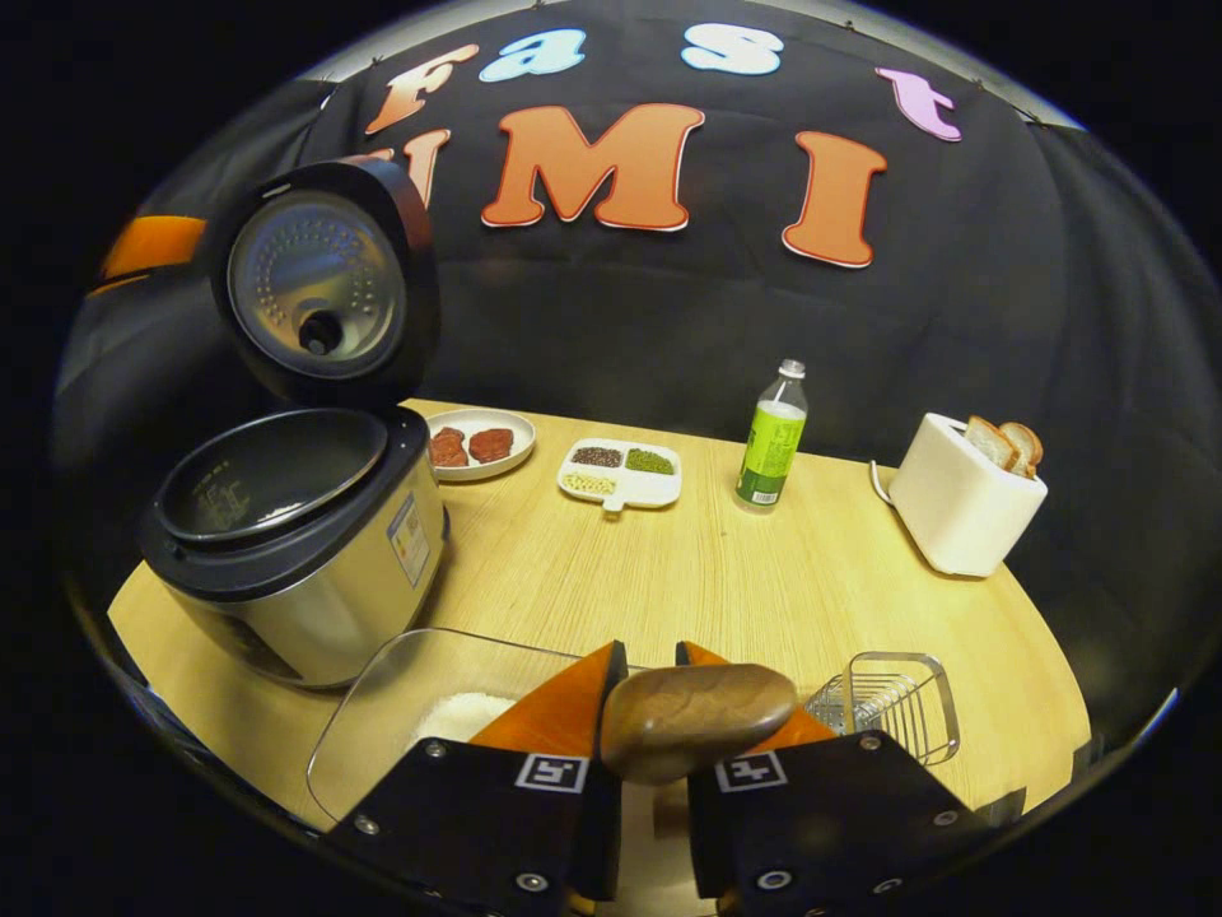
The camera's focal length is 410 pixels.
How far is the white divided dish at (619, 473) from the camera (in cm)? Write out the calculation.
Physical size ~ 16.6 cm
Edges: (559, 469), (680, 484)
Size in the image = sqrt((680 - 559)**2 + (484 - 469)**2) = 122 px
Depth = focal length * physical size / size in the image = 410 * 16.6 / 122 = 55.8 cm
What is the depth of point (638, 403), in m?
0.725
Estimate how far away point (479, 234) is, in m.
0.567
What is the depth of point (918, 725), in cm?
21.1
